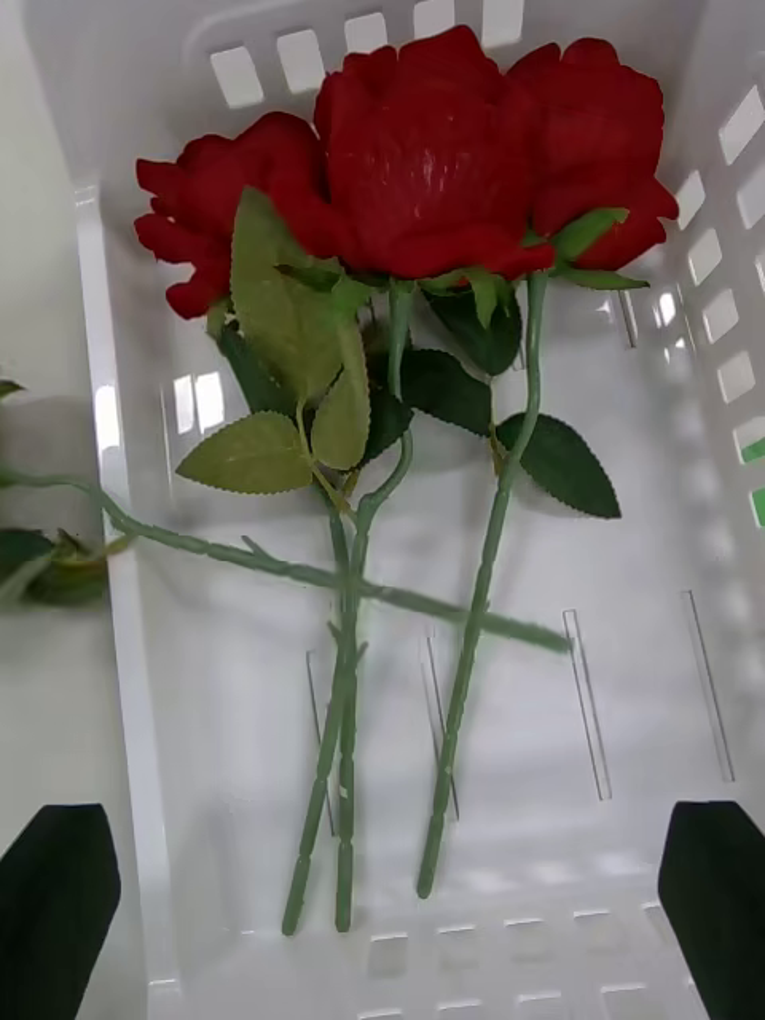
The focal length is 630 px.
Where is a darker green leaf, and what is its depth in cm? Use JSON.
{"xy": [437, 384], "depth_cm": 23.2}
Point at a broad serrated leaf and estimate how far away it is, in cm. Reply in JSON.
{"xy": [266, 451], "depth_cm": 21.0}
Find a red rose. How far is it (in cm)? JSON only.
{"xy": [596, 129], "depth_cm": 19.6}
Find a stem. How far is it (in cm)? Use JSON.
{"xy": [470, 639], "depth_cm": 25.3}
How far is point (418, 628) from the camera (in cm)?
25.8
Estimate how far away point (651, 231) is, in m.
0.216
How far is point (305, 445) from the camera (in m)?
0.210
